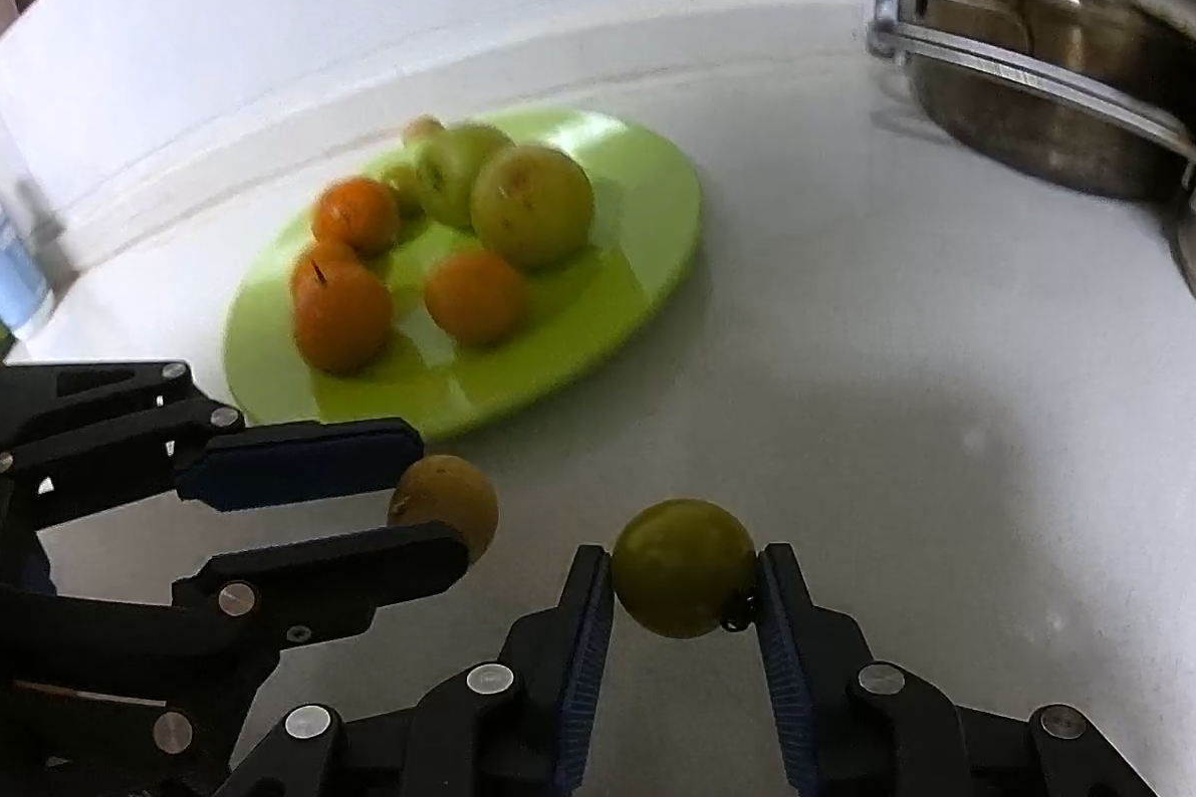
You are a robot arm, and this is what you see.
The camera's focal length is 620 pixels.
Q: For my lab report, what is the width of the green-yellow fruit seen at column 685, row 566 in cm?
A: The real-world width of the green-yellow fruit seen at column 685, row 566 is close to 3 centimetres.
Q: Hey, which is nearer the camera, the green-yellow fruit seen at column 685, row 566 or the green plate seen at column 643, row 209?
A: Checking the green-yellow fruit seen at column 685, row 566 against the green plate seen at column 643, row 209, the one with less depth is the green-yellow fruit.
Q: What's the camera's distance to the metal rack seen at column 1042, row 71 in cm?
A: The z-distance from the camera to the metal rack seen at column 1042, row 71 is 21 centimetres.
